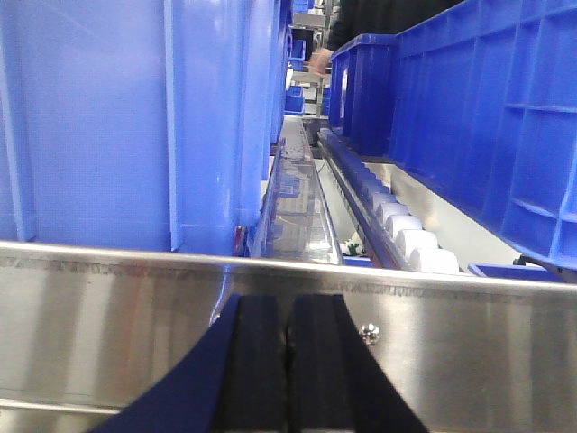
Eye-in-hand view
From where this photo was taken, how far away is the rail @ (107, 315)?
Its depth is about 17.5 cm.

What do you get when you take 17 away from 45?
Taking 17 away from 45 leaves 28.

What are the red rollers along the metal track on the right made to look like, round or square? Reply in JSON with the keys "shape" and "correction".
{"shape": "round", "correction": "The rollers are white, not red."}

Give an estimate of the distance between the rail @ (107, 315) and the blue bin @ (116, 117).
Somewhere around 8.5 cm.

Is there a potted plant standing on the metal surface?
No, there isn't one.

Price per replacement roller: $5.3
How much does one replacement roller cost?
One replacement roller costs $5.3.

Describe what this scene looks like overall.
A shiny metal surface runs across the front, with a metal track leading away from it between large blue plastic containers. A row of small wheels lines the track, and part of a person's hand and dark sleeve shows near the top. The dark tips of a gripper reach in from the bottom edge.

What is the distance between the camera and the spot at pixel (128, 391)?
The camera is 19.8 cm from the spot at pixel (128, 391).

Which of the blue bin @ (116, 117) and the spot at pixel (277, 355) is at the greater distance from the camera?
That would be the blue bin @ (116, 117).

